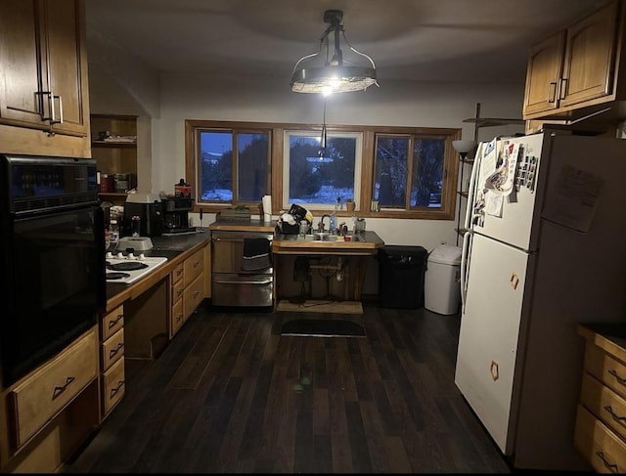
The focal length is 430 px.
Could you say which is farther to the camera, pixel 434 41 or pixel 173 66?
pixel 173 66

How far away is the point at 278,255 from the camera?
186 inches

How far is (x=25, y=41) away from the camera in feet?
5.25

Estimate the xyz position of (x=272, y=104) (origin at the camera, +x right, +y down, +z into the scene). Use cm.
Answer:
(-44, -145, 463)

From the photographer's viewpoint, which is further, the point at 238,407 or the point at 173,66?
the point at 173,66

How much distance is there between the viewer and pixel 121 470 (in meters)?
2.01

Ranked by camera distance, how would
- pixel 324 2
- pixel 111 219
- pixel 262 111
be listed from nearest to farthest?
pixel 324 2 < pixel 111 219 < pixel 262 111

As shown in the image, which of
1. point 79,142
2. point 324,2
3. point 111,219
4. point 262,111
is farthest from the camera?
point 262,111

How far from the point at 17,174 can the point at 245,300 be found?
298cm

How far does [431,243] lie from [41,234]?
402 centimetres

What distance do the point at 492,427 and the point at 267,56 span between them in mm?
3268

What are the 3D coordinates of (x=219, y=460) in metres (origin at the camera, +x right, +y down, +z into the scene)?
(-0.46, 1.11, 2.12)

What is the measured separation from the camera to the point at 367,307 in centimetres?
467

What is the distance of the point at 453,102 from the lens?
461cm

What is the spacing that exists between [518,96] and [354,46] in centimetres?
224

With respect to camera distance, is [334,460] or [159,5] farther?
[159,5]

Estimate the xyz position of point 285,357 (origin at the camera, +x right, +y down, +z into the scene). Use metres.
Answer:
(-0.22, 0.93, 3.33)

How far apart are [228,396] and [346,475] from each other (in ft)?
6.80

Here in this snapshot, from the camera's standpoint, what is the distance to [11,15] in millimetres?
1509

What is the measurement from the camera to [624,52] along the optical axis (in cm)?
204

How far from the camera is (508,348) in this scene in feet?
7.07

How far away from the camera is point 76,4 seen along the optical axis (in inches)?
78.1

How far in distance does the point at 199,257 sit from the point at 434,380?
7.82ft
